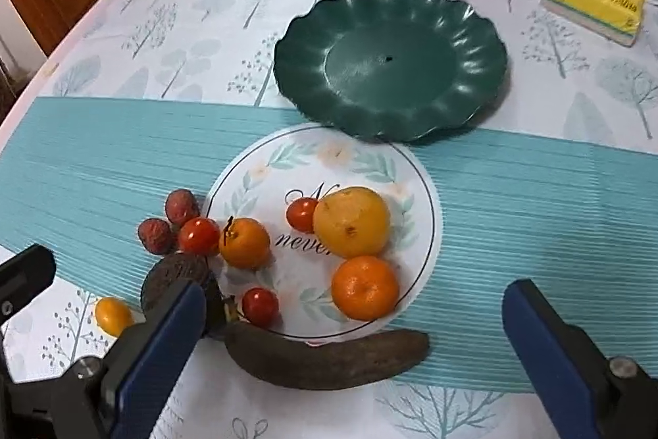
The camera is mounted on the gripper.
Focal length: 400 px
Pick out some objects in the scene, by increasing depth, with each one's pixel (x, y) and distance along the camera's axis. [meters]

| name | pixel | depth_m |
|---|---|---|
| dark brown banana | [268, 356] | 0.238 |
| yellow orange fruit | [365, 288] | 0.254 |
| yellow cherry tomato | [112, 315] | 0.260 |
| red cherry tomato | [260, 305] | 0.264 |
| yellow orange fruit | [351, 222] | 0.267 |
| yellow orange fruit | [244, 243] | 0.280 |
| red cherry tomato | [199, 235] | 0.294 |
| red cherry tomato | [299, 214] | 0.301 |

